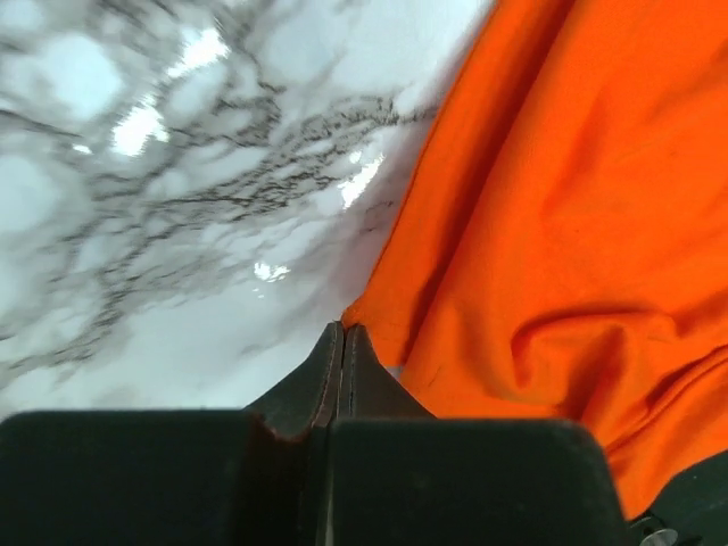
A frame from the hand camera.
less depth (the surface at (540,58) vs the surface at (446,314)): The surface at (540,58).
depth difference (the surface at (353,306) farther than the surface at (178,123)): 4.0 centimeters.
direct distance the surface at (493,393)–the surface at (267,366): 9.8 centimeters.
